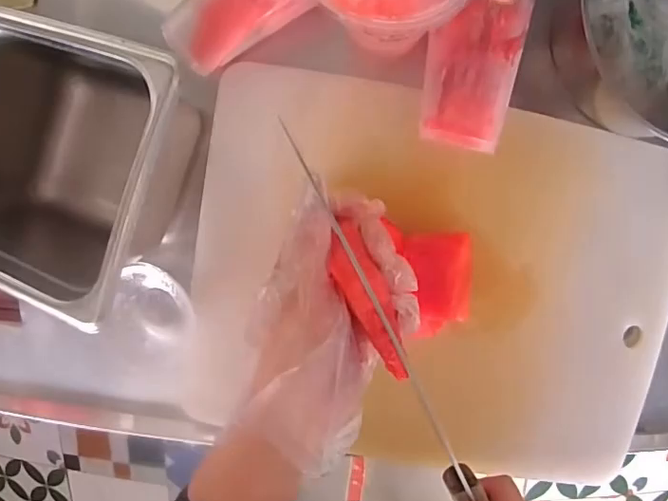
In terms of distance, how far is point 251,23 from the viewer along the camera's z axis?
1.222 feet

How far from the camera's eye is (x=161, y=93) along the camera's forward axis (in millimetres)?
286

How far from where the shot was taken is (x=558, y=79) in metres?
0.42

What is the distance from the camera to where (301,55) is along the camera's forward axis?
471mm

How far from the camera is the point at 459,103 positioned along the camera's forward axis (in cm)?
36.0

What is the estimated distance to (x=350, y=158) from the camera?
40.4cm

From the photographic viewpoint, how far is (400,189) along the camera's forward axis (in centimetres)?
41.0

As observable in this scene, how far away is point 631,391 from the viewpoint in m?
0.43

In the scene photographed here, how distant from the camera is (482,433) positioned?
0.44m
